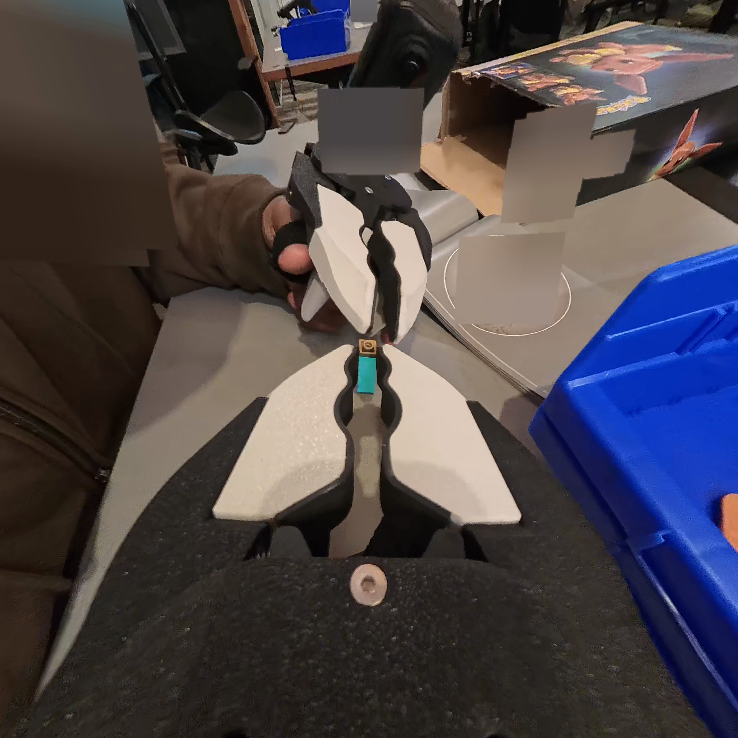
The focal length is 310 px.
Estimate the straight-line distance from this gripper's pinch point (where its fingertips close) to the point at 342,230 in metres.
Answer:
0.06

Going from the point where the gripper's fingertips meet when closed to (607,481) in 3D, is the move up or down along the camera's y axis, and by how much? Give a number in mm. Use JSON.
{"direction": "down", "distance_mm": 54}

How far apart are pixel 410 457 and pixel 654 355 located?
0.13 meters

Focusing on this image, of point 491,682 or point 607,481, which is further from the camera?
point 607,481

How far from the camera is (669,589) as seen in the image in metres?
0.11

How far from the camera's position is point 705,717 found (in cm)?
10.7

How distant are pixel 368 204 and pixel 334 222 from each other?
49 millimetres

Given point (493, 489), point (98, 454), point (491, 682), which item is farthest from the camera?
point (98, 454)

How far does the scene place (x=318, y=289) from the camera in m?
0.17

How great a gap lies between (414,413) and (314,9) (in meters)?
2.33

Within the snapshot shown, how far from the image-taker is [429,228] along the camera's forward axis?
1.038 ft

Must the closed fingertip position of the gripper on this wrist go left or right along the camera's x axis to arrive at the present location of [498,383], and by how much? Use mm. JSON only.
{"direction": "right", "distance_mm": 97}

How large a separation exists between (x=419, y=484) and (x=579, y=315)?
0.826 feet

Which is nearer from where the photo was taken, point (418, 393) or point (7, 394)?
point (418, 393)

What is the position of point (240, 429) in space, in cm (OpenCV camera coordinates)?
(-3.5, 1.6, 8.3)

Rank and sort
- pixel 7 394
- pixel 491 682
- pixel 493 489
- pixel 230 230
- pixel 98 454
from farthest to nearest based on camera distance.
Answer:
pixel 230 230, pixel 98 454, pixel 7 394, pixel 493 489, pixel 491 682

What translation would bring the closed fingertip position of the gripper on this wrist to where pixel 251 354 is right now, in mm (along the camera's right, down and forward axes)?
(-105, -4, 134)

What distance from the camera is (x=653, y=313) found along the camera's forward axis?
0.371ft

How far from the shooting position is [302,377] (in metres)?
0.10

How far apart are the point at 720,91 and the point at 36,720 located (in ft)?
1.77

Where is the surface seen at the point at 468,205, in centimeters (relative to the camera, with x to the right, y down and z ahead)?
(10.5, -17.2, 32.5)

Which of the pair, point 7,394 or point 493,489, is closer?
point 493,489

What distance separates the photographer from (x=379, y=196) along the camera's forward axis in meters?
0.20

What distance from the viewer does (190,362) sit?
0.28 metres

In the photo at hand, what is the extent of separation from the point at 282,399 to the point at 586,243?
345 mm

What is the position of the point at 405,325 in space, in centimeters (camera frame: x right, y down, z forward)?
(1.8, -2.1, 15.1)

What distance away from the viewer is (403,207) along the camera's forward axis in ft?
0.67
